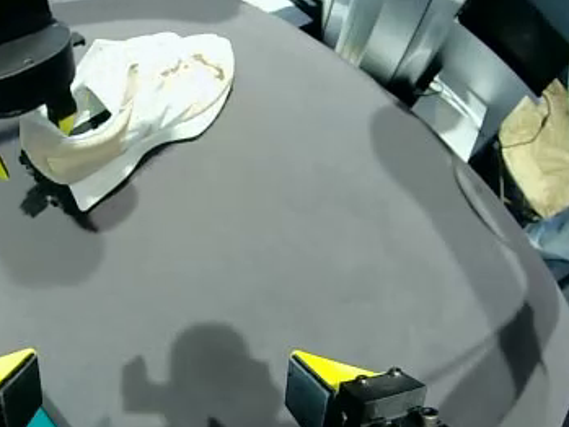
- the shoe seen at column 144, row 106 depth from viewpoint: 295 mm.
- distance the shoe seen at column 144, row 106 to pixel column 106, row 256: 150 mm.
- pixel column 196, row 339 depth value: 288 mm.
- less depth (pixel column 238, row 357 vs pixel column 315, row 44): Pixel column 238, row 357.
